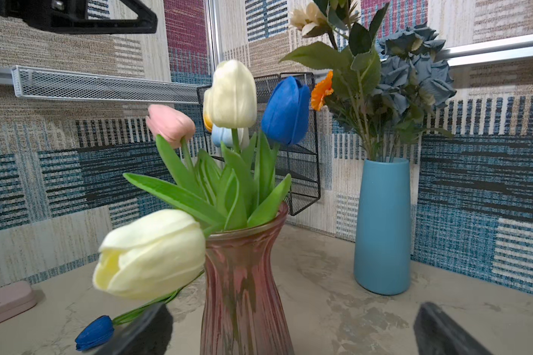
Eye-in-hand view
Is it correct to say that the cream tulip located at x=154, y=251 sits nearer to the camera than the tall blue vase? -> Yes.
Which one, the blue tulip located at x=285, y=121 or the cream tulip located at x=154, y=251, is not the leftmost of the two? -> The blue tulip.
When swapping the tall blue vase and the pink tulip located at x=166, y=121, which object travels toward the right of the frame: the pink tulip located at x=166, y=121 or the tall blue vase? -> The pink tulip.
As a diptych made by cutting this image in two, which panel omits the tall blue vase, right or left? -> Left.
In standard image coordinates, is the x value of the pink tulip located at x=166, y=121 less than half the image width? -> Yes.
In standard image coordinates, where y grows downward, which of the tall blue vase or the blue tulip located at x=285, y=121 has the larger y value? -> The tall blue vase.
